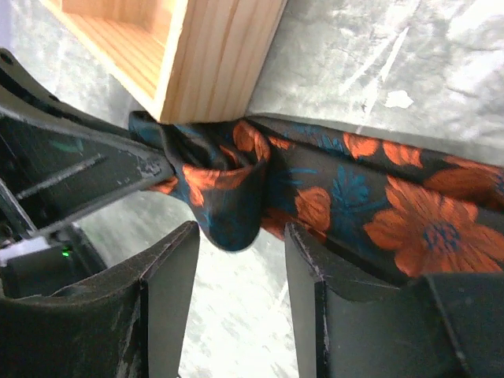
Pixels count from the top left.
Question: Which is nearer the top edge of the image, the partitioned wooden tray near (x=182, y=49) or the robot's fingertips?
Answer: The partitioned wooden tray near (x=182, y=49).

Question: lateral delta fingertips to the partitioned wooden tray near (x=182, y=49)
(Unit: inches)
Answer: Left: 0.8 inches.

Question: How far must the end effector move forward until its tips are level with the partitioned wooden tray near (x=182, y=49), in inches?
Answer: 1.5 inches.

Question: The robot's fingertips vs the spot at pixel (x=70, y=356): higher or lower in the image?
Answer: Higher.

